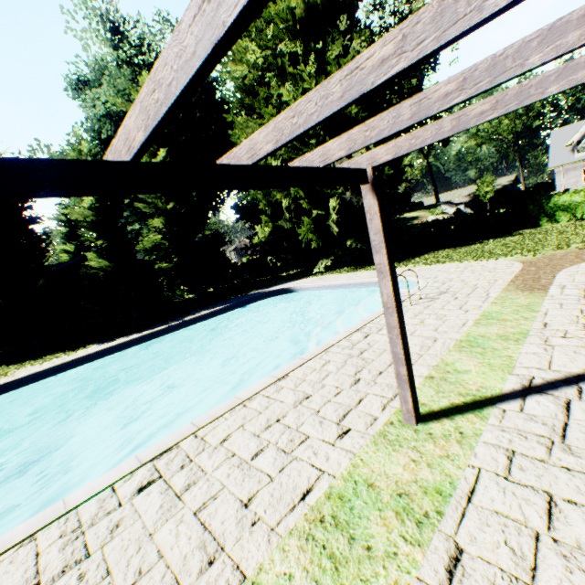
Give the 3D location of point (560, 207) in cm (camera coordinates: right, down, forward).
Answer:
(1707, -538, 1861)

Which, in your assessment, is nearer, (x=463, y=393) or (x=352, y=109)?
(x=463, y=393)

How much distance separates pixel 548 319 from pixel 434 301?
9.63 feet

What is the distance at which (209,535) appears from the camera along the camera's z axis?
8.89 feet

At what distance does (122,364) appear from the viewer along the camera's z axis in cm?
1265

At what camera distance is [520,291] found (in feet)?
24.8

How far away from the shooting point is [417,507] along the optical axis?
253 cm

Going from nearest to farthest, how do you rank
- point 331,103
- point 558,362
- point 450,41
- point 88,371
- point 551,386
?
point 450,41 < point 331,103 < point 551,386 < point 558,362 < point 88,371

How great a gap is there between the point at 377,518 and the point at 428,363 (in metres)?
2.99

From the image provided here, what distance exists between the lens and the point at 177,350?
14297 mm

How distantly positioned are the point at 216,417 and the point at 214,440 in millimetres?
552

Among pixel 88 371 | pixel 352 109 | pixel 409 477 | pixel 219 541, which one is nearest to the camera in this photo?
pixel 219 541

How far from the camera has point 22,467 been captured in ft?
31.7

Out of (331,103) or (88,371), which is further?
(88,371)

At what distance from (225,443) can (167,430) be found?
6.74m

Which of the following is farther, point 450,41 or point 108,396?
point 108,396

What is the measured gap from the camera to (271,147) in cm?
189

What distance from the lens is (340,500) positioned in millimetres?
2770

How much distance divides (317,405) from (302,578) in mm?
2303

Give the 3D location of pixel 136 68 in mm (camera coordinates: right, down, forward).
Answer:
(-14228, -20486, 26703)

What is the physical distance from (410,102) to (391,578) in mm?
3304

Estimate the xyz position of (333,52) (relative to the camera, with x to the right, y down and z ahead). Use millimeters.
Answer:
(2442, -14407, 17562)

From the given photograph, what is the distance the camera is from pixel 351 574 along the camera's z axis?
2.15m
